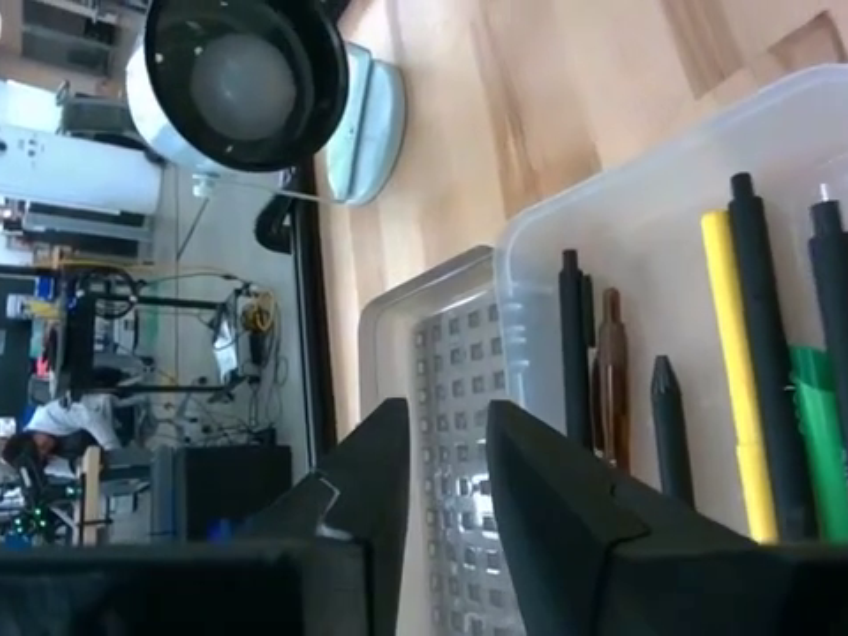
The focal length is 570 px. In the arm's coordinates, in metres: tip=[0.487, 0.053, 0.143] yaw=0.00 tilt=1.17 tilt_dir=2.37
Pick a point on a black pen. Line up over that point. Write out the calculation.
Black pen: pixel (788, 474)
Spot straight below the gripper: (775, 457)
Offset right in the picture ≈ 0.002 m
Offset up in the picture ≈ -0.005 m
Picture right, in the arm's axes = (cos(yaw), sin(yaw)) = (cos(0.00), sin(0.00)) = (1.000, 0.000)
Picture up, in the arm's axes = (-sin(yaw), cos(yaw)) = (0.000, 1.000)
Move = offset right * picture right + offset up * picture up = 0.002 * (1.000, 0.000) + (-0.005) * (0.000, 1.000) = (0.002, -0.005) m
Target = tip + move = (0.487, 0.053) + (0.002, -0.005) = (0.489, 0.048) m
Distance to move = sqrt(0.002^2 + (-0.005)^2) = 0.005 m
Lined up to begin with (within 0.02 m)? 0.005 < 0.02, so yes
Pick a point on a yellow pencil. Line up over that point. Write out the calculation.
Yellow pencil: pixel (714, 221)
Spot straight below the gripper: (775, 457)
Offset right in the picture ≈ 0.001 m
Offset up in the picture ≈ 0.076 m
Picture right, in the arm's axes = (cos(yaw), sin(yaw)) = (cos(0.00), sin(0.00)) = (1.000, 0.000)
Picture up, in the arm's axes = (-sin(yaw), cos(yaw)) = (0.000, 1.000)
Move = offset right * picture right + offset up * picture up = 0.001 * (1.000, 0.000) + 0.076 * (0.000, 1.000) = (0.001, 0.076) m
Target = tip + move = (0.487, 0.053) + (0.001, 0.076) = (0.488, 0.129) m
Distance to move = sqrt(0.001^2 + 0.076^2) = 0.076 m
Lined up to begin with (within 0.02 m)? 0.076 >= 0.02, so no
